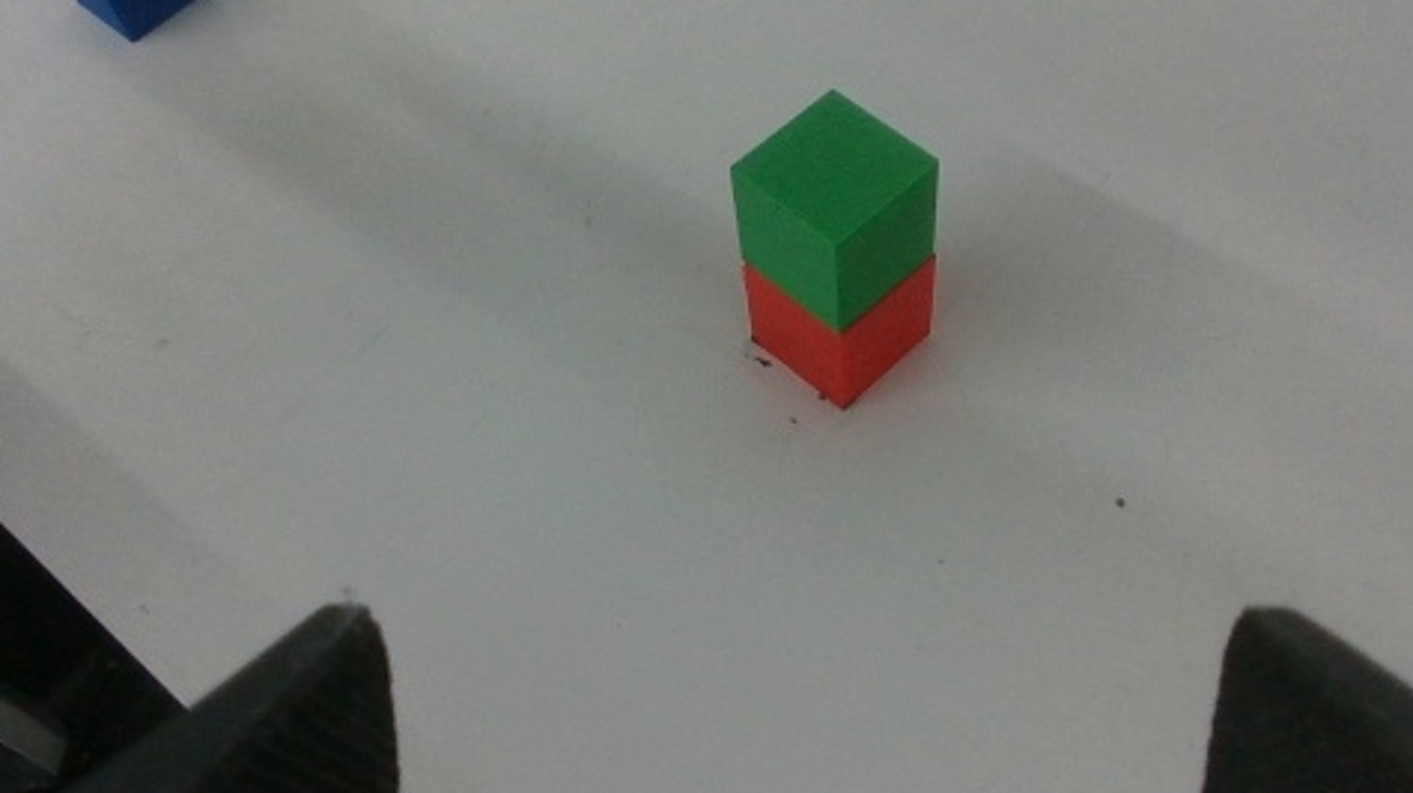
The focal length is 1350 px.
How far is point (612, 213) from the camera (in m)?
0.566
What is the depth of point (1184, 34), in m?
0.593
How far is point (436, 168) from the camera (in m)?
0.589
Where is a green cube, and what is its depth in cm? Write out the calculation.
Position in the image: (833, 186)
Endpoints: (760, 272), (911, 142)
Size in pixels = √((911 − 760)² + (272 − 142)²) = 199 px
True size ≈ 7.0 cm
Distance from the camera = focal length × true size / size in pixels = 1350 × 7.0 / 199 = 47.5 cm
